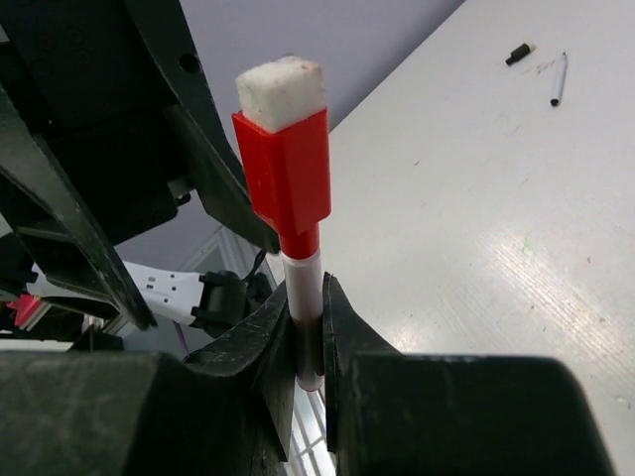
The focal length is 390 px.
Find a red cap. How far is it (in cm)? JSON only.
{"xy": [285, 163], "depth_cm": 6.8}
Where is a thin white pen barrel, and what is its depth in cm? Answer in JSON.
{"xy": [303, 273], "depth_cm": 9.5}
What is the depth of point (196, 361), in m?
0.070
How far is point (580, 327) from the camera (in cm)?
39.0
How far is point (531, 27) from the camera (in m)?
0.588
